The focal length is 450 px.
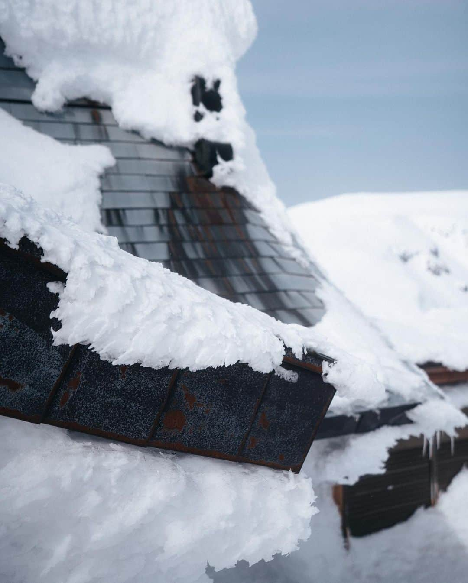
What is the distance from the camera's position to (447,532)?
172 inches

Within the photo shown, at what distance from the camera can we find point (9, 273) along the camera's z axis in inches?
47.6

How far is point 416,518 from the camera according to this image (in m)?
4.48

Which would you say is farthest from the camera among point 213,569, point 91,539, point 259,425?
point 213,569

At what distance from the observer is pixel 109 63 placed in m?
4.42

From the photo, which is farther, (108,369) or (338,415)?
(338,415)

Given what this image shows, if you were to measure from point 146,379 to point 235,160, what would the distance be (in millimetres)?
3537

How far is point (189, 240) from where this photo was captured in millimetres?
3848

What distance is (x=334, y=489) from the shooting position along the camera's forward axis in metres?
4.02

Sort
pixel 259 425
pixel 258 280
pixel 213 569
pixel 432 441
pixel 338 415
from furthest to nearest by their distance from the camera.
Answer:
pixel 432 441 > pixel 258 280 > pixel 338 415 > pixel 213 569 > pixel 259 425

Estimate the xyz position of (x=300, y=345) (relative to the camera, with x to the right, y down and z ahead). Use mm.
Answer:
(250, 201, 1683)

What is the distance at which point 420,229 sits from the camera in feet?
88.8

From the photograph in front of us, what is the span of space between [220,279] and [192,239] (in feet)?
1.50

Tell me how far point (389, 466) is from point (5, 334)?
400 centimetres

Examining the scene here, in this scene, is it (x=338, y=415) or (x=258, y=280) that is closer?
(x=338, y=415)

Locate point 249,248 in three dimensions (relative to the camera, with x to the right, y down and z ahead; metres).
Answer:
(0.14, -0.39, 4.13)

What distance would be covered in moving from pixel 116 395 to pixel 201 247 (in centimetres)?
258

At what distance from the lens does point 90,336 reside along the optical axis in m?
1.26

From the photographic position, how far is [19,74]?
4.03 meters

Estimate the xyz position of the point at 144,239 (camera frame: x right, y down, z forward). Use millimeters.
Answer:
(-724, -422, 3645)

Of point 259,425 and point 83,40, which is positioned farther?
point 83,40

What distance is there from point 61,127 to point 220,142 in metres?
1.47

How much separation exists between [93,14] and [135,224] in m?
2.21
